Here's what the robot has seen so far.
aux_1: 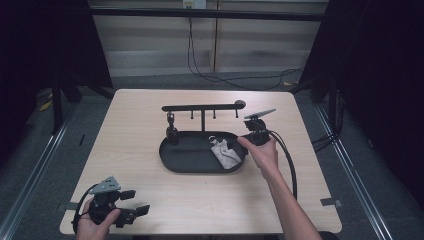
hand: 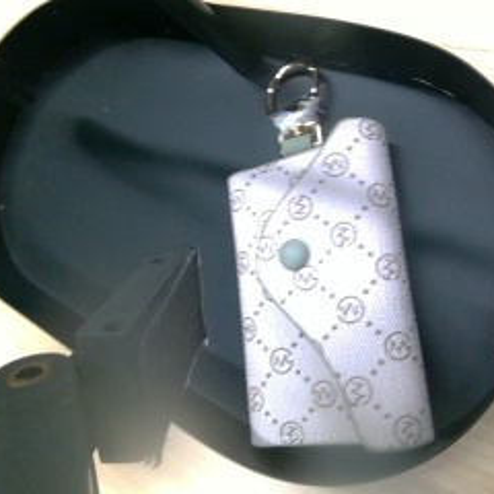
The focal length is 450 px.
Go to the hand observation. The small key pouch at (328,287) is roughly 0.059 metres across.
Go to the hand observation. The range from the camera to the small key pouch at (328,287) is 0.142 metres.
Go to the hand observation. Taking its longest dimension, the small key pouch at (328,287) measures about 0.098 metres.
